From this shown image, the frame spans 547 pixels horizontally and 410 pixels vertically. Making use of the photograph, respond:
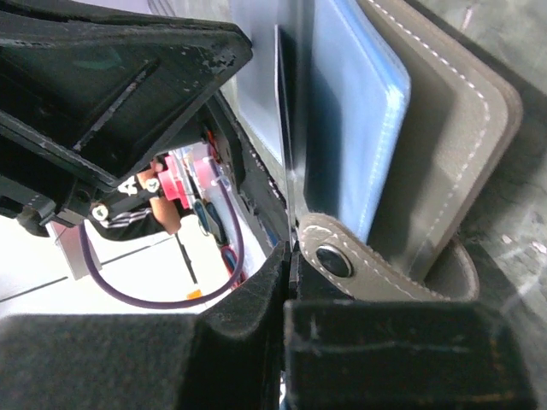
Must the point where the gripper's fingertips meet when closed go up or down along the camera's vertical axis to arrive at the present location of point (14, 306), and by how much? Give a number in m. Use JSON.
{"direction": "down", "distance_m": 0.791}

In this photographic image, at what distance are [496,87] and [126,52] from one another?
0.426ft

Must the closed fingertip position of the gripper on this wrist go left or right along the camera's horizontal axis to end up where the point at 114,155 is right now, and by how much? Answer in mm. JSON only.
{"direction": "left", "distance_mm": 78}

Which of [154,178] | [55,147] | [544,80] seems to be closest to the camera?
[544,80]

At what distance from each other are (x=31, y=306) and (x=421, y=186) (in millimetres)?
3754

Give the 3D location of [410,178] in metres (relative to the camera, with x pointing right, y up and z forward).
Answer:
(0.035, 0.007, 0.092)

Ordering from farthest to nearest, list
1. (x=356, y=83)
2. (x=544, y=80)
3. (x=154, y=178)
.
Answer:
(x=154, y=178) > (x=356, y=83) > (x=544, y=80)

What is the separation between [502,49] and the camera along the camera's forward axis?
65mm

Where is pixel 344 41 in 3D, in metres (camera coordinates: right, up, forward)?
(0.017, 0.040, 0.089)

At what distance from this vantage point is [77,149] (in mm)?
156

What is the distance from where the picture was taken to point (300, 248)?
13.4 centimetres

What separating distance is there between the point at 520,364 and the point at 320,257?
0.082 m

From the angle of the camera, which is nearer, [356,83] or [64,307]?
[356,83]

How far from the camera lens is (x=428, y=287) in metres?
0.099

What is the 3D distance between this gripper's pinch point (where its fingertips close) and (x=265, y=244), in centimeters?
19.2

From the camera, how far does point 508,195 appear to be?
75mm

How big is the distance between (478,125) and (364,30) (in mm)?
33

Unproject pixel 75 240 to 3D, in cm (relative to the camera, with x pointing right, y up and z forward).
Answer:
(-46.5, -8.4, 92.2)

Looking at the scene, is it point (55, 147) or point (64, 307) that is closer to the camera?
point (55, 147)

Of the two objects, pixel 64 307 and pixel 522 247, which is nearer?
pixel 522 247

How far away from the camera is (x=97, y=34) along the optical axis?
13.7 cm

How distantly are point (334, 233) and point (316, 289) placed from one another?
18 mm

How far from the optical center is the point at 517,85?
6.5 cm

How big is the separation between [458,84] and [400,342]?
58 millimetres

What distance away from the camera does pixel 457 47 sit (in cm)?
7.1

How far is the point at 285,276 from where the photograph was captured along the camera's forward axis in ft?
0.354

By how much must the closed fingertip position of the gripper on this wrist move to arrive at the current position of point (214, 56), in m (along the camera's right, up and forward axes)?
(-0.032, 0.077, 0.001)
